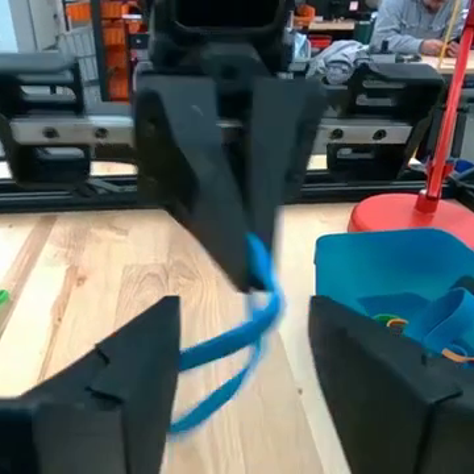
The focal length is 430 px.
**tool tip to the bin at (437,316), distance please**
It's 297 mm.

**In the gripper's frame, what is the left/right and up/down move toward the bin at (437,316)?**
The gripper should go 179 mm to the right and 123 mm down.

